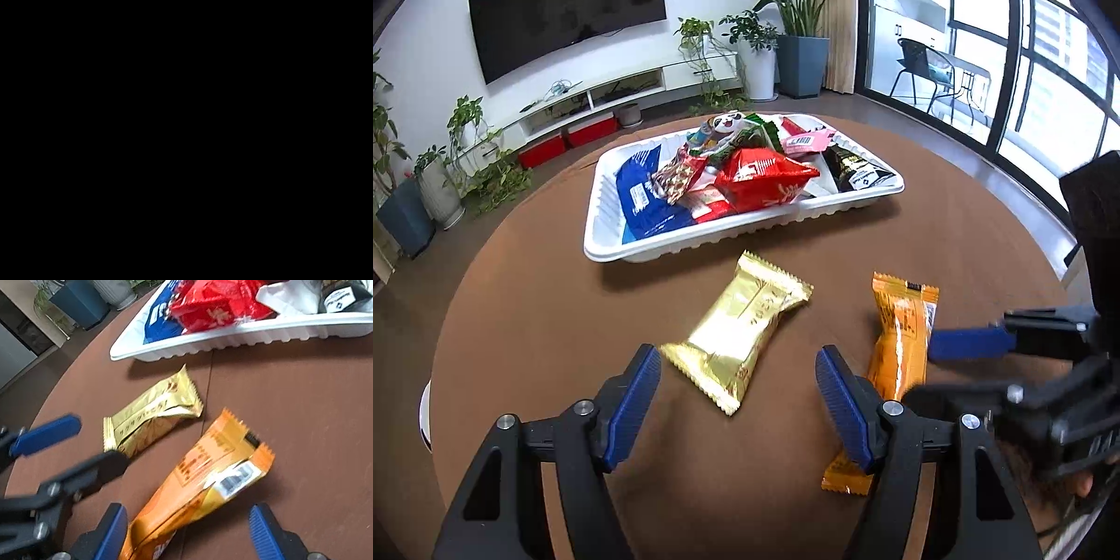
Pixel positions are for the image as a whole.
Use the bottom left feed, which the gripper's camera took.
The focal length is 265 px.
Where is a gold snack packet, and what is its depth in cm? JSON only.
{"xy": [152, 418], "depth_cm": 18.4}
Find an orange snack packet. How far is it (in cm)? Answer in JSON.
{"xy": [199, 487], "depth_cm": 12.5}
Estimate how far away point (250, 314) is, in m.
0.180
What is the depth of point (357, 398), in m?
0.137
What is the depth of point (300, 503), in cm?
13.1
